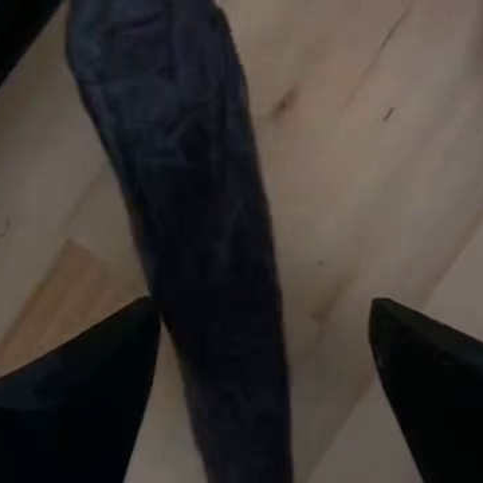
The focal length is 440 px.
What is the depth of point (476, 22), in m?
0.120
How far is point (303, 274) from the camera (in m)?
0.117
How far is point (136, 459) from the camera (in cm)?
11.4
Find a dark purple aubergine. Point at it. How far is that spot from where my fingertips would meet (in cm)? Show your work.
Where the fingertips would meet: pixel (272, 322), depth: about 11.0 cm
Dark purple aubergine: pixel (191, 201), depth: about 9.5 cm
Ahead = object depth - fingertip depth = 9.5 - 11.0 = -1.5 cm
Right of the fingertips: about -1.9 cm
Down from the fingertips: about -2.9 cm
Straight-line distance = sqrt(ahead^2 + right^2 + down^2) = sqrt((-1.5)^2 + (-1.9)^2 + (-2.9)^2) = 3.8 cm
